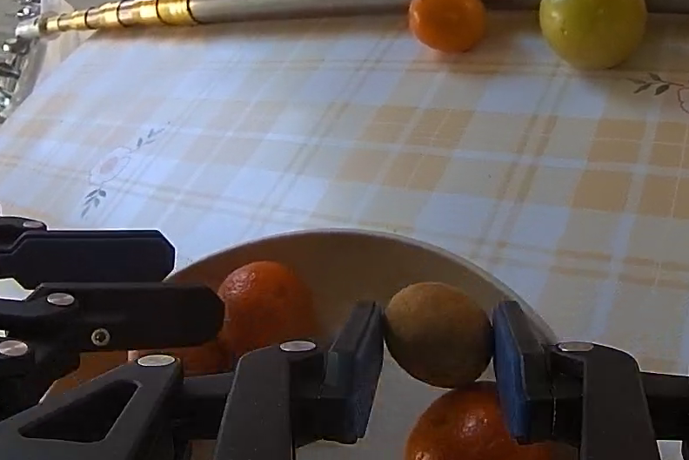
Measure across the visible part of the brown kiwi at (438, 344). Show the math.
Real size ≈ 2.3 cm
Edge pixels: (436, 283), (441, 388)
Size in pixels = √((441 − 436)² + (388 − 283)²) = 105 px
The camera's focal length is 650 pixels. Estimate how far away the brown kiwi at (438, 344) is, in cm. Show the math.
Depth = focal length × real size ÷ size in pixels = 650 × 2.3 ÷ 105 = 14.2 cm
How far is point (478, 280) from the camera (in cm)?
18.7
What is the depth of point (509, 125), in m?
0.276
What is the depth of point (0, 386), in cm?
10.9
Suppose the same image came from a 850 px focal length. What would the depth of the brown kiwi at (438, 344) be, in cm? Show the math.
Depth = focal length × real size ÷ size in pixels = 850 × 2.3 ÷ 105 = 18.6 cm
